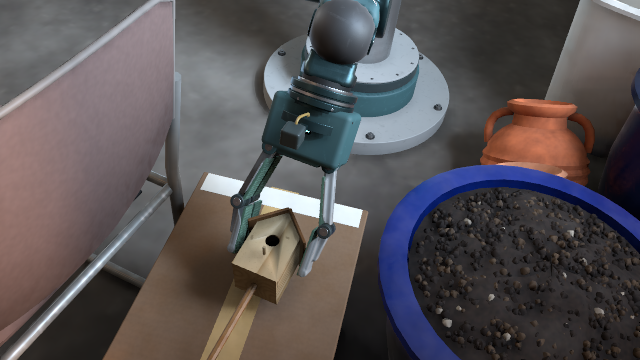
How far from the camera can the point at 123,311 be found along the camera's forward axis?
1208 mm

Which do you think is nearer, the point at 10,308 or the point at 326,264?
the point at 10,308

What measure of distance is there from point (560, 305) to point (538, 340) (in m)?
0.069

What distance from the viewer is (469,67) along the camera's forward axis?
1.957 meters

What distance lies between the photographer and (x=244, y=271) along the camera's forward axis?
0.770 metres

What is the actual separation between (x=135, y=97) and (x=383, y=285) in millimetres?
446

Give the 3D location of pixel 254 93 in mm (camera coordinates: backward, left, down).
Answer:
(-1750, 195, -257)

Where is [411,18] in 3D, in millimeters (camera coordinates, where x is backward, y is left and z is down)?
(-2143, -333, -588)

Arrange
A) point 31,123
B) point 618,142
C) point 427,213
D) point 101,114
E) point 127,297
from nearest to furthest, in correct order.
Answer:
point 31,123, point 101,114, point 427,213, point 127,297, point 618,142

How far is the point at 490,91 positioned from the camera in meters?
1.873

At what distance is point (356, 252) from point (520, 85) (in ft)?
4.043

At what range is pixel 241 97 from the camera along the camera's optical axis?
173.0cm

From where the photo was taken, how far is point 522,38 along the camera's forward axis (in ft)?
6.956

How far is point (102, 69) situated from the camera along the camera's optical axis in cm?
59.6

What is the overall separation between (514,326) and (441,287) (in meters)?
0.115

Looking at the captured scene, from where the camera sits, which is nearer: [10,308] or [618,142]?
[10,308]

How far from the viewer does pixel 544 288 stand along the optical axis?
858mm

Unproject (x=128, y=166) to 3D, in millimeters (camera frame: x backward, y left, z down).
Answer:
(-730, 238, -17)

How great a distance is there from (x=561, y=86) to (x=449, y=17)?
2.195ft

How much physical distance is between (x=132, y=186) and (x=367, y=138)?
90.9 centimetres

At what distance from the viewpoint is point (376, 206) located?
4.855ft

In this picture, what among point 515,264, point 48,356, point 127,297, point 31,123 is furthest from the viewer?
point 127,297

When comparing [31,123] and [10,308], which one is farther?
[10,308]
